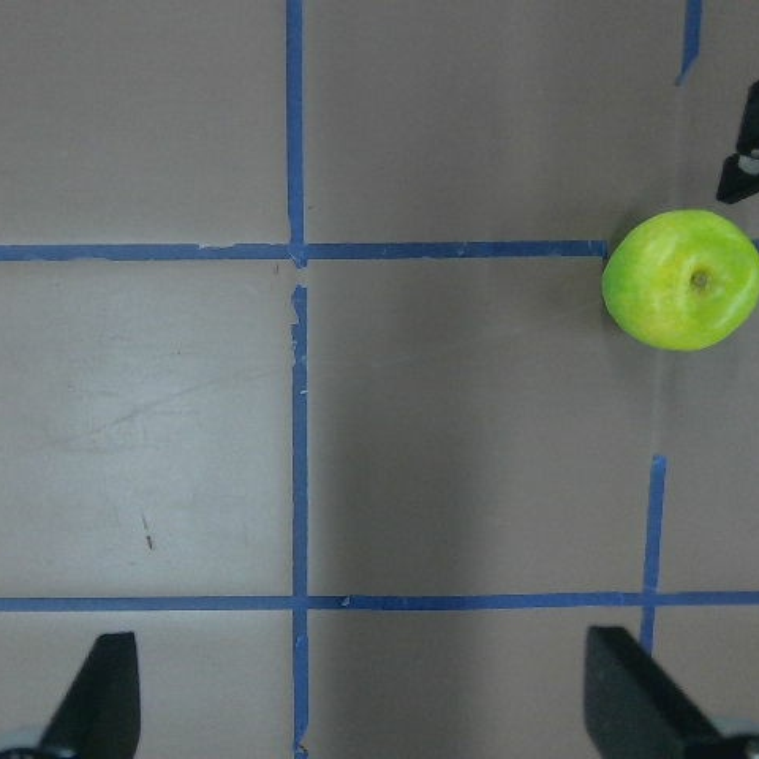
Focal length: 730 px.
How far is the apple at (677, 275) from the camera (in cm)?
39.9
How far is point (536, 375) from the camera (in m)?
0.478
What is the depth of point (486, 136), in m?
0.454
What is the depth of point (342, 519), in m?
0.494
